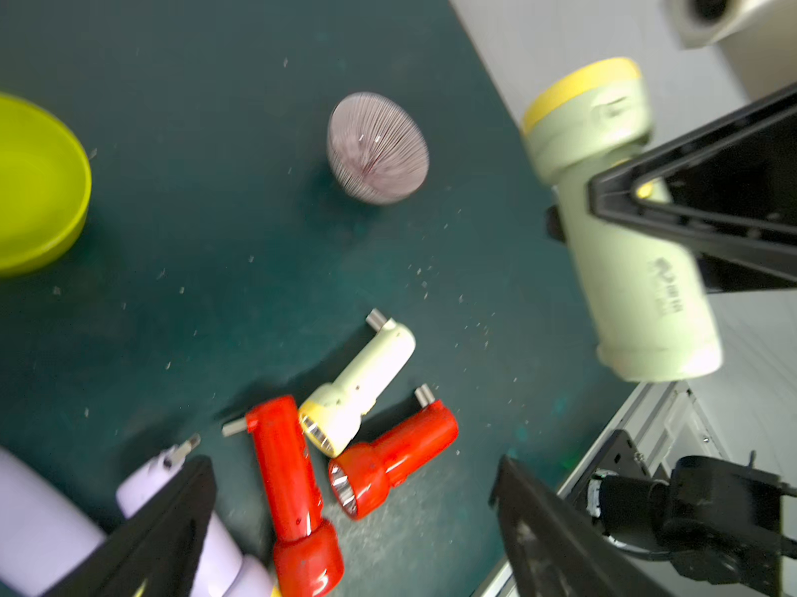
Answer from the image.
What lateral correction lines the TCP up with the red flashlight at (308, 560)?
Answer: Left 3.1 centimetres.
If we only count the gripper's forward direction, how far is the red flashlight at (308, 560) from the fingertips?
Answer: 6.0 centimetres.
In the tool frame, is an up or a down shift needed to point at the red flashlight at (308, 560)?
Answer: Down.
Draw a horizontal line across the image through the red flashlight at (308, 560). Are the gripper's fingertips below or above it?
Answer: Above.
